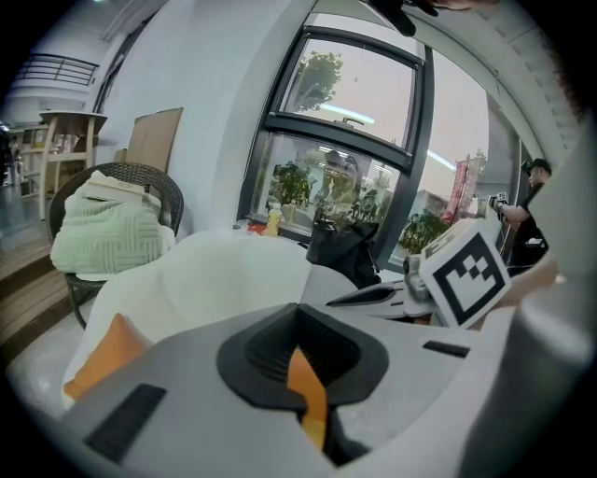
Query: Give me the range from the camera to the spot at pixel (263, 107). Report lengths in cm.
Result: 61.4 cm
Query: Depth reading at the spot at pixel (189, 210)? Report lengths in cm.
Result: 58.9 cm
Query: I want to know how far the spot at pixel (247, 146) is from the camera. Report lengths in cm.
Result: 65.5 cm
Query: Hey, which is nearer the camera, the spot at pixel (265, 279) or the spot at pixel (401, 190)?
Result: The spot at pixel (265, 279)
Query: Judging from the image, how far is the spot at pixel (247, 146) from the spot at pixel (344, 208)? Report lengths in cm.
Result: 67.3 cm
